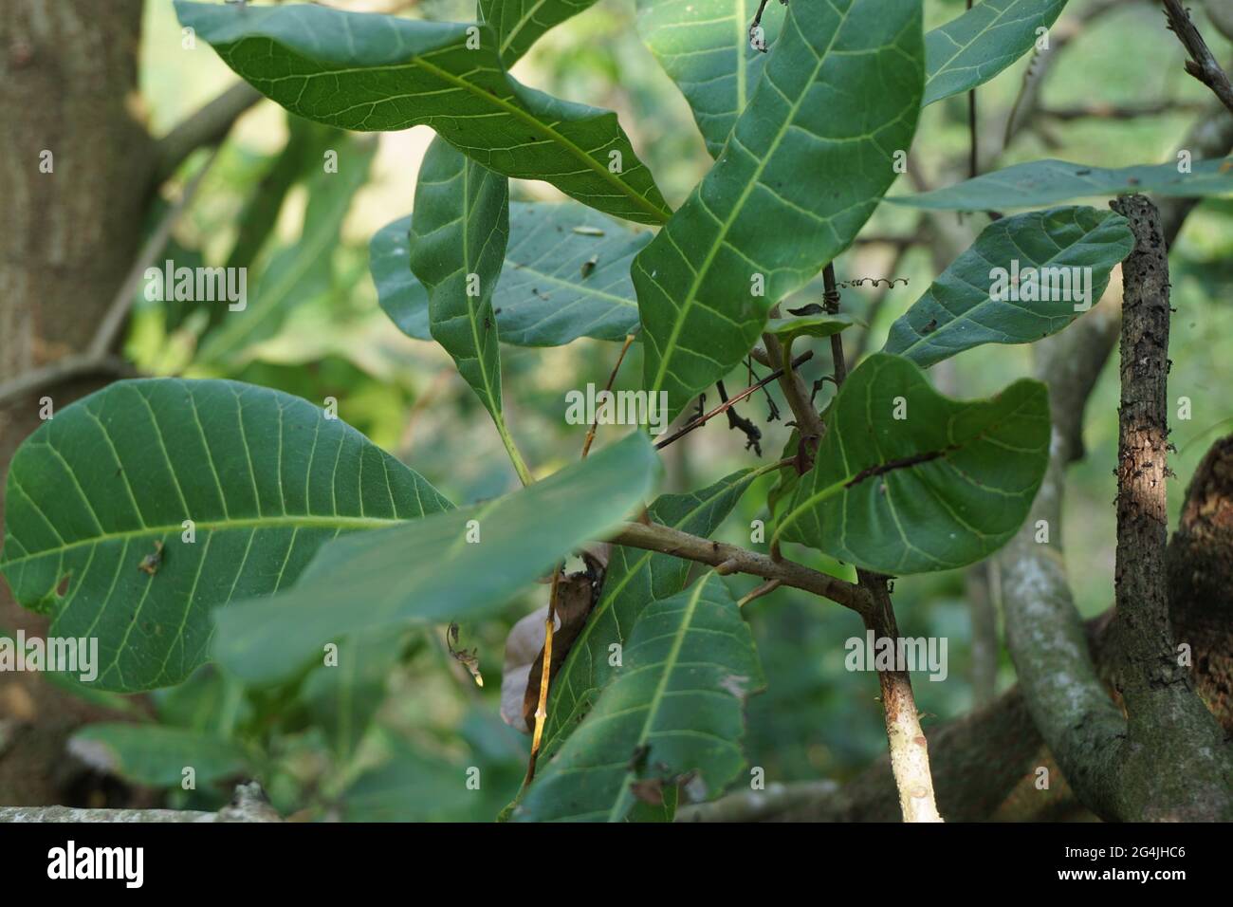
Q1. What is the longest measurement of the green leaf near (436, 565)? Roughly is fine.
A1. Along its longest axis, the green leaf near (436, 565) measures 14 cm.

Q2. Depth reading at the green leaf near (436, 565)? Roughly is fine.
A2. From the lens, the green leaf near (436, 565) is about 46 cm away.

